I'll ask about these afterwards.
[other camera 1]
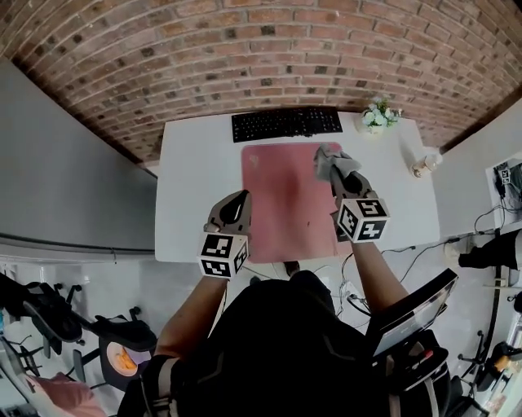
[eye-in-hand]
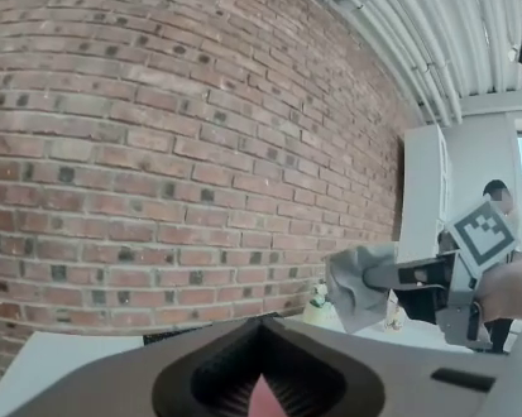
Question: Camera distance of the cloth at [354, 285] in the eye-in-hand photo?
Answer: 24.0cm

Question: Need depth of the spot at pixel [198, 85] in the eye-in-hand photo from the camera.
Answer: 49.4cm

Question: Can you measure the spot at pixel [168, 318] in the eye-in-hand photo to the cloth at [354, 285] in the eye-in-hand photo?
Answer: 48.9cm

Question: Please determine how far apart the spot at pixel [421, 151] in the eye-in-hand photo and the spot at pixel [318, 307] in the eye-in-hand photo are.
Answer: 130.9cm

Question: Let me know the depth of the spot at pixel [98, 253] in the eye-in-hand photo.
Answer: 36.7cm

